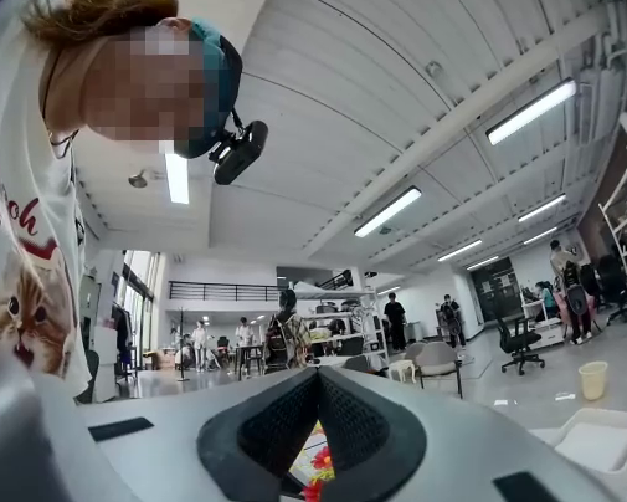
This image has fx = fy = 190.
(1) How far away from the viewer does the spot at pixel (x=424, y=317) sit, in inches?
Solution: 184.7 in
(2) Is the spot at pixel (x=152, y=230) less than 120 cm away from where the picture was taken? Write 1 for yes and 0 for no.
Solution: 0
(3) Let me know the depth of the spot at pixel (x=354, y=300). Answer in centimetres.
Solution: 382.8 cm
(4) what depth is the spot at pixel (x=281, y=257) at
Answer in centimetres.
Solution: 395.6 cm
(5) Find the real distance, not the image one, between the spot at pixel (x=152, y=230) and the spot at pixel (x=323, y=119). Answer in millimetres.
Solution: 3159 mm
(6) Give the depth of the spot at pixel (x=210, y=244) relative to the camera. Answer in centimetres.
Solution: 324.9 cm
